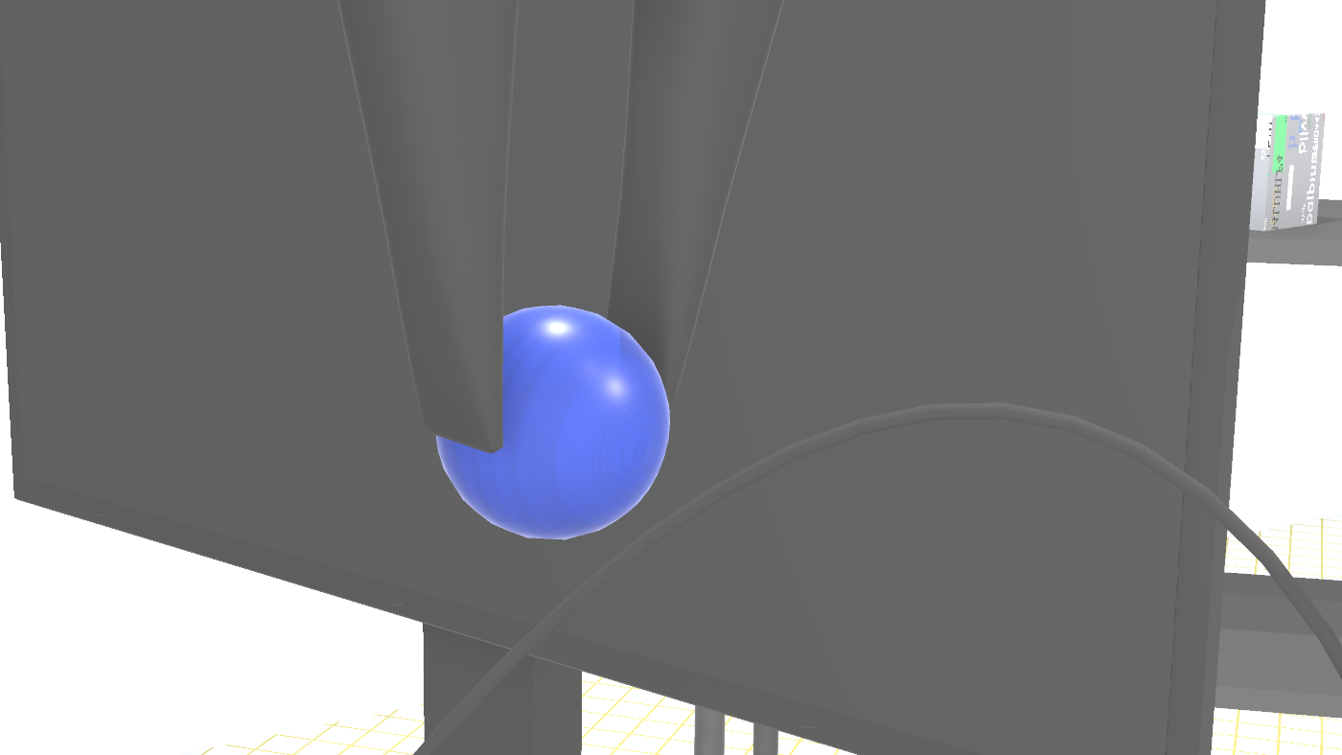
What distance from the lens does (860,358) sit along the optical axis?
0.556 m

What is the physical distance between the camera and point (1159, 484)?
0.503 meters

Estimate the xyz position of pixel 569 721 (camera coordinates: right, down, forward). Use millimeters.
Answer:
(-36, 123, 692)

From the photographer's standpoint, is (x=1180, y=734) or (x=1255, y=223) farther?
(x=1255, y=223)

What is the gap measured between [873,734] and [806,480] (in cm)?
7.7

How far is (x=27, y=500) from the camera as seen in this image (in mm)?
842

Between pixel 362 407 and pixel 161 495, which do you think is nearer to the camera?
pixel 362 407

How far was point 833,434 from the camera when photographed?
440 millimetres

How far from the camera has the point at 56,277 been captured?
0.803 m

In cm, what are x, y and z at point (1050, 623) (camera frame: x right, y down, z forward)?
(10.3, 6.7, 52.9)

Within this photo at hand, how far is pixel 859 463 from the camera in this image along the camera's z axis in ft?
1.843

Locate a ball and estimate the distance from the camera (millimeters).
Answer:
(566, 427), 311 millimeters

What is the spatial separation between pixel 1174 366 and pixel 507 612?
26.2 centimetres

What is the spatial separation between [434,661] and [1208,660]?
11.92 inches

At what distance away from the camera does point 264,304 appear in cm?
72.1

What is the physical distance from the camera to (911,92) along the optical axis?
53.3 centimetres

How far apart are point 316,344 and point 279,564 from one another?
0.092 meters

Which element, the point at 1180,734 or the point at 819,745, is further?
the point at 819,745
